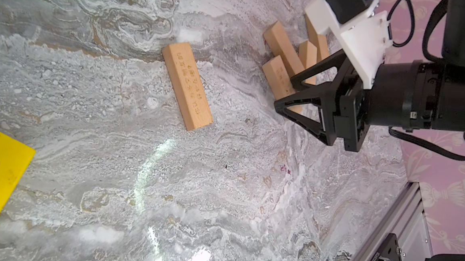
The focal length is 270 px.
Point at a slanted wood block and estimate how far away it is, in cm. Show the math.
Position in the image: (275, 34)
Endpoints: (270, 26), (295, 73)
Size in the image = √((295 − 270)² + (73 − 26)²) = 53 px
True size ≈ 6.4 cm
Distance = focal length × true size / size in the image = 270 × 6.4 / 53 = 32.6 cm
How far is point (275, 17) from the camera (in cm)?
36.4
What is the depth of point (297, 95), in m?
0.301
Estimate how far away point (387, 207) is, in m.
0.552
